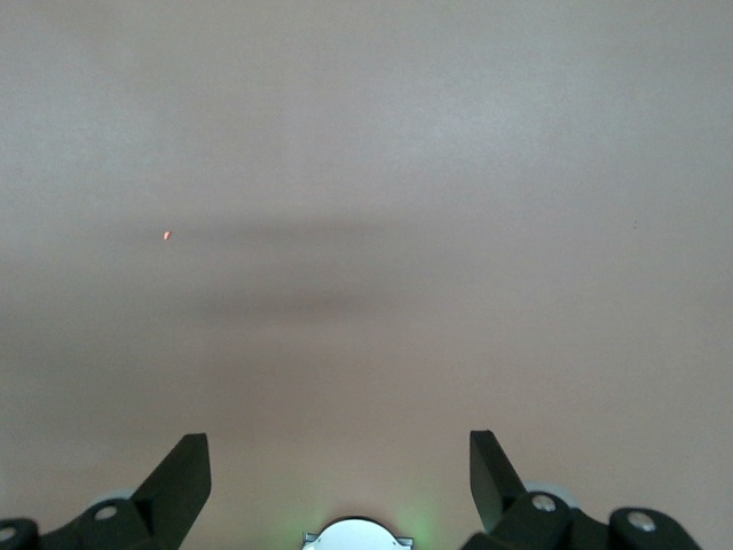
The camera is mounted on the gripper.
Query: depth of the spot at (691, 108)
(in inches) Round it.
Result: Roughly 22 in
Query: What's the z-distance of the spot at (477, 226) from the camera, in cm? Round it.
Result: Roughly 61 cm
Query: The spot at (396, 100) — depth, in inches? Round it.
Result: Roughly 22 in
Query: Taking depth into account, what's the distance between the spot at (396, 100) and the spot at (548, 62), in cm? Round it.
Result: Roughly 19 cm
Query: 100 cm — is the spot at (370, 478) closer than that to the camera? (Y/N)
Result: Y
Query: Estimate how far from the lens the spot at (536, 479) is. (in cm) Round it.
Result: Roughly 70 cm
